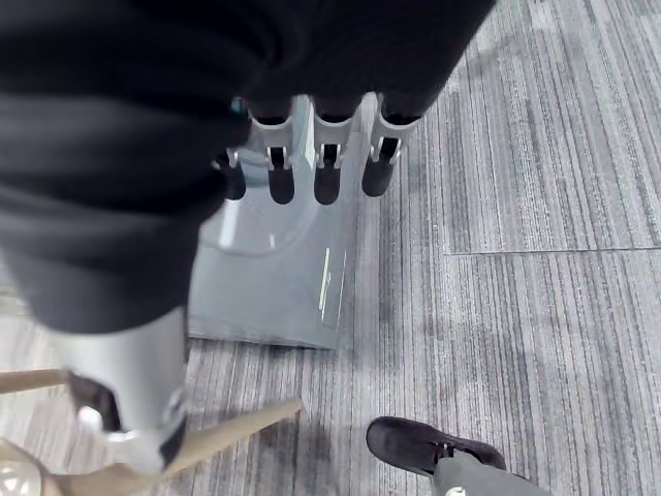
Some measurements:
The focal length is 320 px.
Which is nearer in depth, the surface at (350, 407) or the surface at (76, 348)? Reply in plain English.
Of the surface at (350, 407) and the surface at (76, 348), the one in front from the camera's view is the surface at (76, 348).

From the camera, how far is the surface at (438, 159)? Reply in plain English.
The camera is separated from the surface at (438, 159) by 573 mm.

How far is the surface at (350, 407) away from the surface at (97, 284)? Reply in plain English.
Taking depth into account, the surface at (350, 407) and the surface at (97, 284) are 496 mm apart.

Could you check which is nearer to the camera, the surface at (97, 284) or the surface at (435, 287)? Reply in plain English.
Depth-wise, of the surface at (97, 284) and the surface at (435, 287), the nearer is the surface at (97, 284).

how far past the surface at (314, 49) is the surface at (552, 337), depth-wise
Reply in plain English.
The depth of the surface at (552, 337) exceeds that of the surface at (314, 49) by 390 mm.

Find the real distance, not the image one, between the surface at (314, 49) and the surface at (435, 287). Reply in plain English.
Measured point to point, the surface at (314, 49) and the surface at (435, 287) are 489 mm apart.

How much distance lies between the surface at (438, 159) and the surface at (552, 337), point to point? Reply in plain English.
The real-world distance between the surface at (438, 159) and the surface at (552, 337) is approximately 333 mm.

